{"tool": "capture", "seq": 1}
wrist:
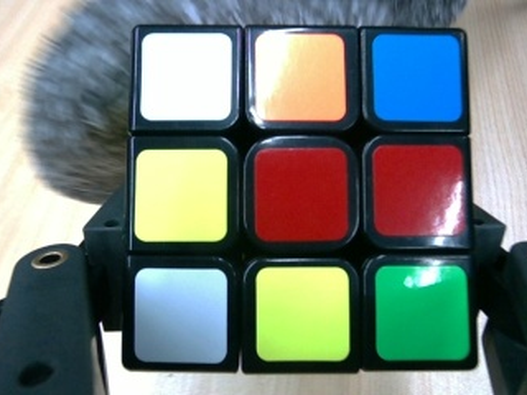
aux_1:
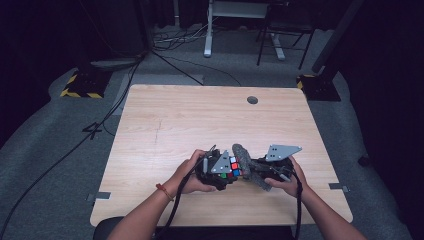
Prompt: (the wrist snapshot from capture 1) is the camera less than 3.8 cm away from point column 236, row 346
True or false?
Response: false

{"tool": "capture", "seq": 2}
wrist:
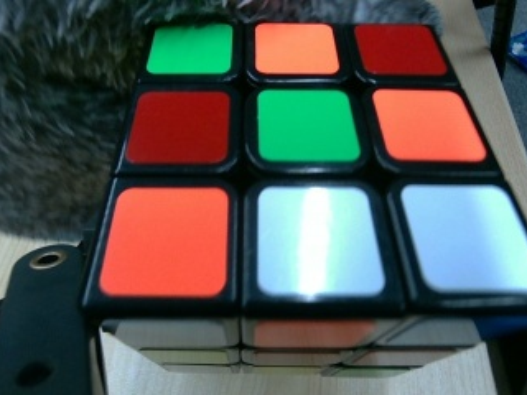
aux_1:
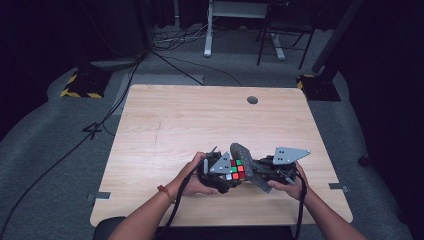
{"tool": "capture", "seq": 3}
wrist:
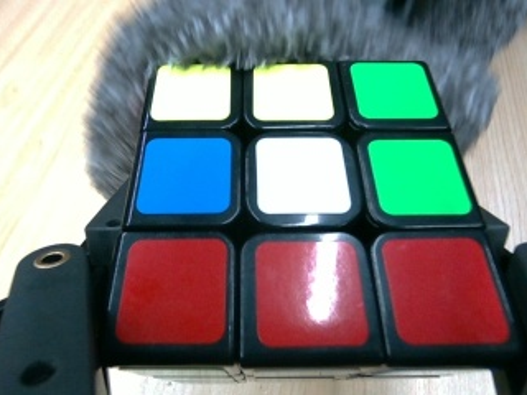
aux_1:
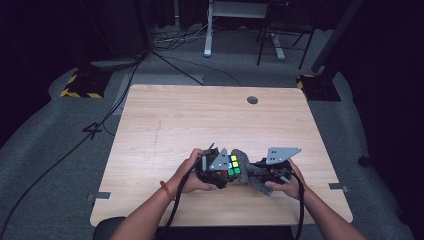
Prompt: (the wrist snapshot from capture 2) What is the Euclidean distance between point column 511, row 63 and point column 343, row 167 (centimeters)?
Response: Best guess: 157.4 cm.

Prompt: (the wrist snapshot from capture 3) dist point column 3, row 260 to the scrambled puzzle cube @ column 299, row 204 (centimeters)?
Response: About 22.3 cm apart.

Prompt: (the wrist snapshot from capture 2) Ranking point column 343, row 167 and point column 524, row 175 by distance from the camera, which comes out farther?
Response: That would be point column 524, row 175.

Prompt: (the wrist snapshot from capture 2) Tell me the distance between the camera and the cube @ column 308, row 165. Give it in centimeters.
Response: I'd say 6.4 cm.

